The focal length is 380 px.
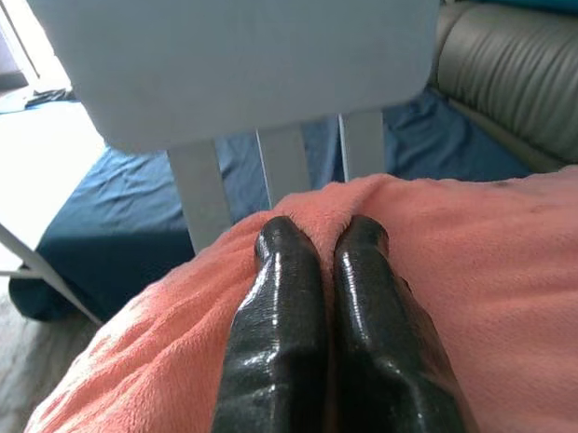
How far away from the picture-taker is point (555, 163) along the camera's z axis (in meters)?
0.704

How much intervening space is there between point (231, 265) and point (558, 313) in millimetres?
83

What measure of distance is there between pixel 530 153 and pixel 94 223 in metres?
0.851

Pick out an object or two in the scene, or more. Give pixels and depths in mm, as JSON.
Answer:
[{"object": "pink fabric", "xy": [476, 263], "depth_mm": 102}]

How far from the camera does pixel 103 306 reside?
73.6 cm

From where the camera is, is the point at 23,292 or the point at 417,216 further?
the point at 23,292

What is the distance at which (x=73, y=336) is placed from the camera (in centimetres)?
82.7

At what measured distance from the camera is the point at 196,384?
0.078m

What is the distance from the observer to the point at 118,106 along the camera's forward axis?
1.022ft

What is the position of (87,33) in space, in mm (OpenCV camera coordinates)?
(-150, -136, 286)

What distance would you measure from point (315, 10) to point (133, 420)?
343 mm

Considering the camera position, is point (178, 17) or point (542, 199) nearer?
point (542, 199)

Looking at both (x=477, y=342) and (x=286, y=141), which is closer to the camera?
(x=477, y=342)

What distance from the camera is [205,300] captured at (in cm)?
10.4

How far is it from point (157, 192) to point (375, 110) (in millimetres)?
503

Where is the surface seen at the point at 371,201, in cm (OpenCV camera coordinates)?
(2.7, -0.5, 12.3)

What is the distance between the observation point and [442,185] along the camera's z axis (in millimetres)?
139

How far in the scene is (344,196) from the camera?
113 mm
